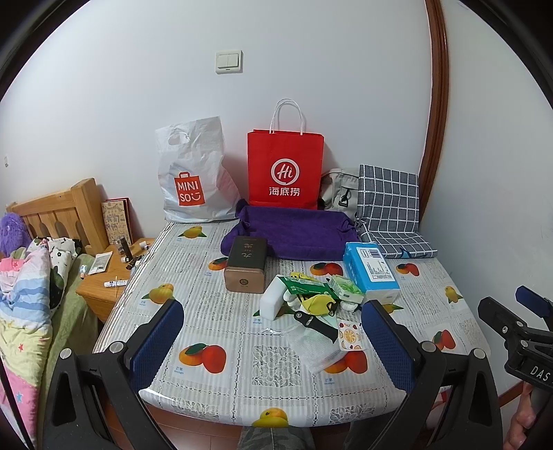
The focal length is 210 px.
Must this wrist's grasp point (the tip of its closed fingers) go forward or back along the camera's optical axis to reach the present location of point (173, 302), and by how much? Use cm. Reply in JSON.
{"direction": "back", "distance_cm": 3.5}

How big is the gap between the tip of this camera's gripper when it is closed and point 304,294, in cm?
26.5

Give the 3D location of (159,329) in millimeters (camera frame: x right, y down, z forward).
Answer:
(-50, 39, 79)

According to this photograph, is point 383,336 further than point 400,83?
No

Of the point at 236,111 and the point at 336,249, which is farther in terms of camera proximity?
the point at 236,111

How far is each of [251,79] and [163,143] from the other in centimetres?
35.1

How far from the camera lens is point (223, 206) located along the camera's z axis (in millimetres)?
629

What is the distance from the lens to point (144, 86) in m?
0.516

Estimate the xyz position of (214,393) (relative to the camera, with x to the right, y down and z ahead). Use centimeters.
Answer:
(-9.0, 23.6, 25.8)

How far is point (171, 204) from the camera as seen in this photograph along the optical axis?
60.3 centimetres

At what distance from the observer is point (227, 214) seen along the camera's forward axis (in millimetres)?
648

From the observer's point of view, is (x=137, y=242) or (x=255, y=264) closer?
(x=255, y=264)

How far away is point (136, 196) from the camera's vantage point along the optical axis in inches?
30.12

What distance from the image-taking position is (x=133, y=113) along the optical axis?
1.870ft

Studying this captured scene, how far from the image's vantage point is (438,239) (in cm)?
67.8

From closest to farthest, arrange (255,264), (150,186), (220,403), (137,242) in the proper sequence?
1. (220,403)
2. (255,264)
3. (150,186)
4. (137,242)

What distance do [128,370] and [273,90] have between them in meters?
0.752

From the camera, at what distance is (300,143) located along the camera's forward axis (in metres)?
0.574

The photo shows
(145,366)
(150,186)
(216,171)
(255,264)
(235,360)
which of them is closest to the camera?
(145,366)

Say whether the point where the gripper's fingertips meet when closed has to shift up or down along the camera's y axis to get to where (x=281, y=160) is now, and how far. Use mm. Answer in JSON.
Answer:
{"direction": "up", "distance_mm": 272}

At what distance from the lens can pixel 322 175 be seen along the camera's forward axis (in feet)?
2.300

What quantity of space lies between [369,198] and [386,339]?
23.66 inches

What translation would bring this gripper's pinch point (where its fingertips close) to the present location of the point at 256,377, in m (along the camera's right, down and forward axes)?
(-0.026, 0.182, 0.156)

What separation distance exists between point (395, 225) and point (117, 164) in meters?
1.109

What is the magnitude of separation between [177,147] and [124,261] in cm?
53.6

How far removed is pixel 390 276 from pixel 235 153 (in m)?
0.617

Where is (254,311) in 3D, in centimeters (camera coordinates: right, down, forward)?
(-3.5, 13.9, 39.9)
